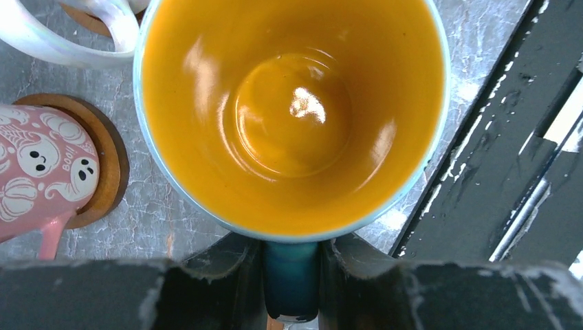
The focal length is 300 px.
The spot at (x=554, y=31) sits 0.197 m from the camera.
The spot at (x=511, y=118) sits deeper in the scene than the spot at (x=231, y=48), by 0.101 m.
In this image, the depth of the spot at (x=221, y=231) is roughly 0.243 m.
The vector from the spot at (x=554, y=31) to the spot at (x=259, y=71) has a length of 0.208 m.
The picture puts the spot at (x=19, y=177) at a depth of 0.165 m.
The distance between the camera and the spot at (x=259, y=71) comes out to 0.124 m.
